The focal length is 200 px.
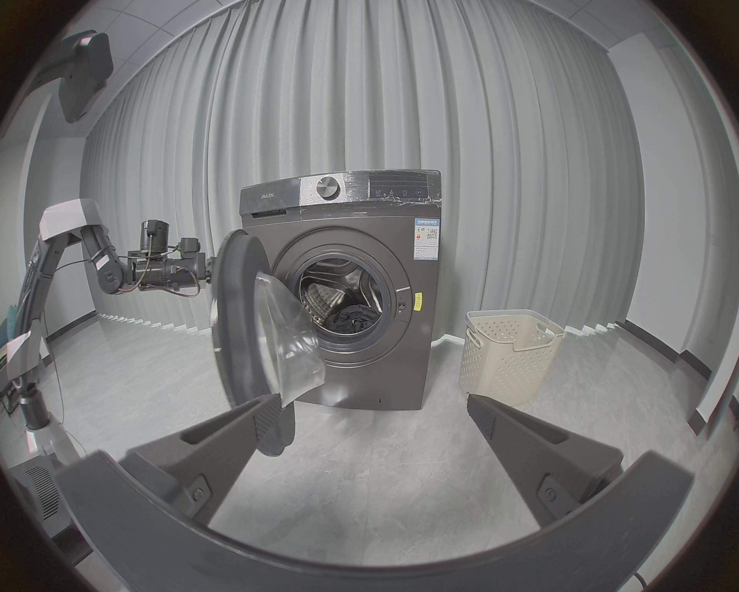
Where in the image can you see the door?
(235, 324)

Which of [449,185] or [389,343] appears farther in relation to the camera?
[449,185]

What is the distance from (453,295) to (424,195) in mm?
827

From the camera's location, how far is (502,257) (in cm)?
102.3

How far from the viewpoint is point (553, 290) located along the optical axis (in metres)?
1.038

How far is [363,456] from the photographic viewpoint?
0.551 metres

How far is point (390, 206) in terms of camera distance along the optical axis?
1.586ft

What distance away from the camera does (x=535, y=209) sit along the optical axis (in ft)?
2.941

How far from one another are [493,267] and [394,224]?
0.863 metres

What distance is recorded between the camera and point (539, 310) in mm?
1100

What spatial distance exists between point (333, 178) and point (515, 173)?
3.384 feet

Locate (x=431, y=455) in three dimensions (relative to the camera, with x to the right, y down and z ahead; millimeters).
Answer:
(205, 532, 536)

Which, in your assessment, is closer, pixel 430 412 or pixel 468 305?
pixel 430 412

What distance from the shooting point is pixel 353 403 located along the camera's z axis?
725mm

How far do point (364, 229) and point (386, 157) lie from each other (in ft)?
2.203

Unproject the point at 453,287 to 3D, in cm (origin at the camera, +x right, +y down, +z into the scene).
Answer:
(50.0, -4.8, 113.6)

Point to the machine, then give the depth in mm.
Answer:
(346,285), 871 mm

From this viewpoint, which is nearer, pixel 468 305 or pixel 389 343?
pixel 389 343

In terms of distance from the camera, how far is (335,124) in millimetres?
840

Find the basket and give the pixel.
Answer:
(508, 351)
